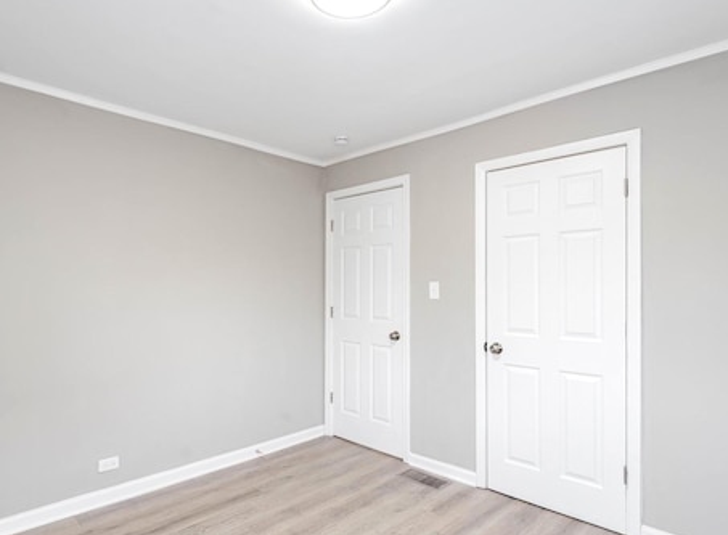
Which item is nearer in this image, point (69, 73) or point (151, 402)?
point (69, 73)

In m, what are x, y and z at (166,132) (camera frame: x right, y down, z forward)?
(-1.40, -0.94, 3.15)

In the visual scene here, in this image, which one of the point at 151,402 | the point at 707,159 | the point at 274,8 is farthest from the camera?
the point at 151,402

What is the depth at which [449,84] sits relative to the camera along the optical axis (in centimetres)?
272

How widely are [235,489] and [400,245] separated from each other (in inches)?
84.9

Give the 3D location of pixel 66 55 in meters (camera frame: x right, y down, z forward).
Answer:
(-1.52, -1.07, 2.26)

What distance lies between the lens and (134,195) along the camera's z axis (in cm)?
295

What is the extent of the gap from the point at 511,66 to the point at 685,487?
2.34 meters

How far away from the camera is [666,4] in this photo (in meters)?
2.03

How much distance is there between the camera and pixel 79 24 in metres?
2.01

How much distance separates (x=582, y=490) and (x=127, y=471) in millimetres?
2822

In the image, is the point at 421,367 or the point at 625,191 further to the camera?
the point at 421,367

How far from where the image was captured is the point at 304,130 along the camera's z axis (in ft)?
11.3

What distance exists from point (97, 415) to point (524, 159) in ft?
10.3

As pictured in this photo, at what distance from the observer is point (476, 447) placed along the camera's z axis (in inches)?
124

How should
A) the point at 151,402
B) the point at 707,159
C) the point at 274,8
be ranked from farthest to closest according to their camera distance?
the point at 151,402 → the point at 707,159 → the point at 274,8

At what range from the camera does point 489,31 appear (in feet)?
7.16

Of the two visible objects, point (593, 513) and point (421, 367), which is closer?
point (593, 513)

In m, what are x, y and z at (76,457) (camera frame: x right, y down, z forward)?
(-1.76, 1.16, 2.62)

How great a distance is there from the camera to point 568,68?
2.57m

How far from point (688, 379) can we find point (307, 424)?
9.20 feet

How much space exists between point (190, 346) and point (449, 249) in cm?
200

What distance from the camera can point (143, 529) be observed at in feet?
8.06
